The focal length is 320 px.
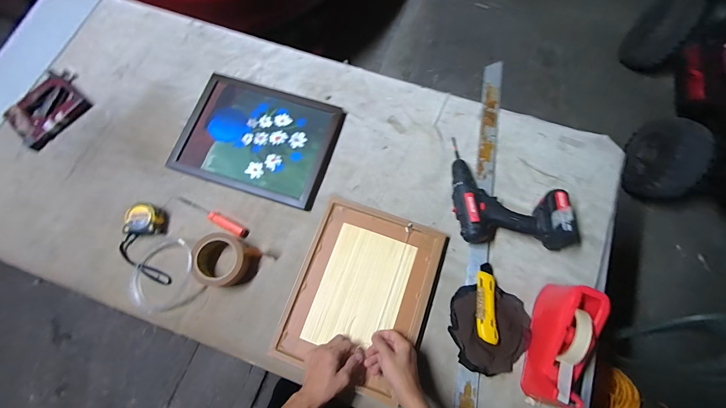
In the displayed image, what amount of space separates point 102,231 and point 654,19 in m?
2.18

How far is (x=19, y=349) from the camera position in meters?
1.31

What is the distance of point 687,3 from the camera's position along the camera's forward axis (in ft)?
4.30

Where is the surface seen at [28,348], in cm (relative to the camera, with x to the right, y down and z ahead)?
(-136.5, 58.8, 130.5)

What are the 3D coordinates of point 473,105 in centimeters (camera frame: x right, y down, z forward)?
(26.1, -23.5, 75.9)

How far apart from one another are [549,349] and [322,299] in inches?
16.19

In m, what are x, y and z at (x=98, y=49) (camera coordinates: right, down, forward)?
(-0.685, -0.399, 0.828)

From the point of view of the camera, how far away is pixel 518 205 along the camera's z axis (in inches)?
26.80

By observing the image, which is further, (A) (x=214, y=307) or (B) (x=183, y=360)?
(B) (x=183, y=360)

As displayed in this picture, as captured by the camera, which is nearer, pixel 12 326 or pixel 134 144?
pixel 134 144

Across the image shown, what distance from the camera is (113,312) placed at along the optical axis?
4.303ft

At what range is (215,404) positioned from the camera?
1227mm

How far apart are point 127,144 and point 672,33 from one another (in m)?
2.08

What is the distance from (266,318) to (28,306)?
138.5 cm

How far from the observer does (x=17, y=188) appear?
71.7 centimetres

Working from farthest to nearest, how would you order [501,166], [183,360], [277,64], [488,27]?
1. [488,27]
2. [183,360]
3. [277,64]
4. [501,166]

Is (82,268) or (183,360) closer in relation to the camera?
(82,268)

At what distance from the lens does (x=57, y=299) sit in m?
1.32

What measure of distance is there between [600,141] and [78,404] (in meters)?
1.95

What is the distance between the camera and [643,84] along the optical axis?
169.2cm

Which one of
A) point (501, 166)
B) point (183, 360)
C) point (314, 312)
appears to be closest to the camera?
point (314, 312)

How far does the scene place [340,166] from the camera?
2.397 ft

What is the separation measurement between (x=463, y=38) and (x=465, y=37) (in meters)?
0.01
